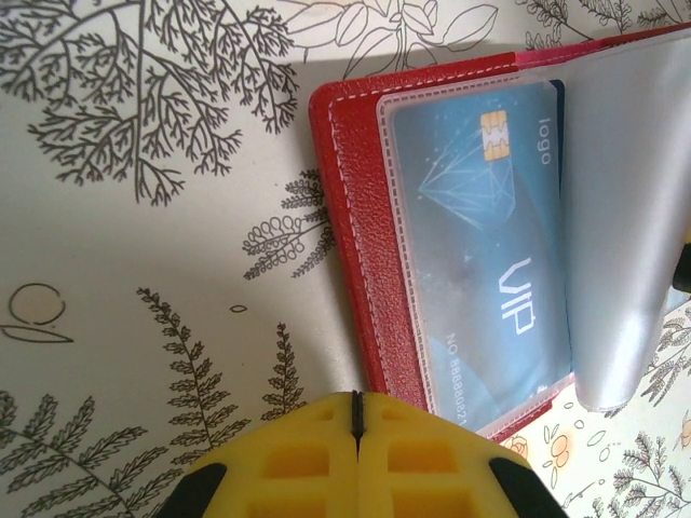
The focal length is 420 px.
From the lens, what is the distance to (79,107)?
68mm

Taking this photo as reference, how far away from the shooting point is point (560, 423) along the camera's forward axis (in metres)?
0.147

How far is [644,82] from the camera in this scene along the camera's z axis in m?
0.097

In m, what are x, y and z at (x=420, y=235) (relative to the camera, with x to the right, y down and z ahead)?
(0.016, -0.005, 0.094)

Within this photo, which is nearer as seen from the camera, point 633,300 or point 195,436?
point 195,436

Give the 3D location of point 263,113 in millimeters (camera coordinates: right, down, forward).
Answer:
(-17, -29, 83)

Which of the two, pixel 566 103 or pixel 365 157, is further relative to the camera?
pixel 566 103

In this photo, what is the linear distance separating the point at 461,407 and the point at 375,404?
37mm

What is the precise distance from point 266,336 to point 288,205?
0.028 meters

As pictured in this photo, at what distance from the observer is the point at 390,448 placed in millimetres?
68

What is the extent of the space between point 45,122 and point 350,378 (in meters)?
0.078

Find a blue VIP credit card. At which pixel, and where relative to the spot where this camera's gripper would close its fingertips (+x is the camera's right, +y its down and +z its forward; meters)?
[486, 259], offset (0.032, -0.034, 0.011)

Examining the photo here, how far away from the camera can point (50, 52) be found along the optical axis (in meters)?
0.066

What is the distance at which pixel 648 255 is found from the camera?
0.107 metres

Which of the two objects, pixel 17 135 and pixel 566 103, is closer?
pixel 17 135

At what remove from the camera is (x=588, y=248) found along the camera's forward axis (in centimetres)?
11.4

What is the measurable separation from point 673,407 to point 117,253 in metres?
0.229

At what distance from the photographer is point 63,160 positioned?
0.224 feet
